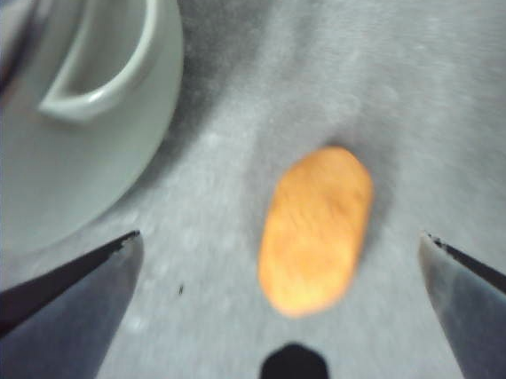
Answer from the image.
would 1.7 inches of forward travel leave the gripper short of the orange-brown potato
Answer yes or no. yes
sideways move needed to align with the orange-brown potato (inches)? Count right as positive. +0.6
